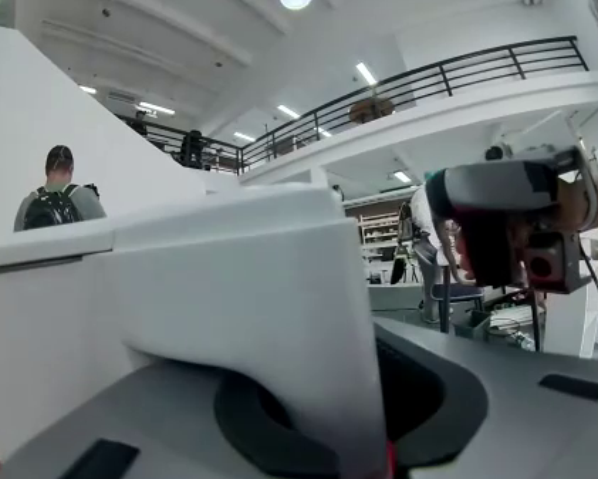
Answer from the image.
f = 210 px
1. Estimate how far from the lens the point at <392, 137> is. Answer in metres. No need to be exact.
About 3.1 meters.
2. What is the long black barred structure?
It is a metal railing along an upper level.
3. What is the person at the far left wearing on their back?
It is a dark backpack.
4. please estimate depth for the point at <510, 101>
Answer in metres. No need to be exact.
About 1.9 meters.
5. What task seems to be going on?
Unclear; robot equipment in a workshop
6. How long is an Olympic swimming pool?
50 metres
7. Out of the point seen at <303, 329> and the point at <257, 168>, which is closer in?
The point seen at <303, 329>.
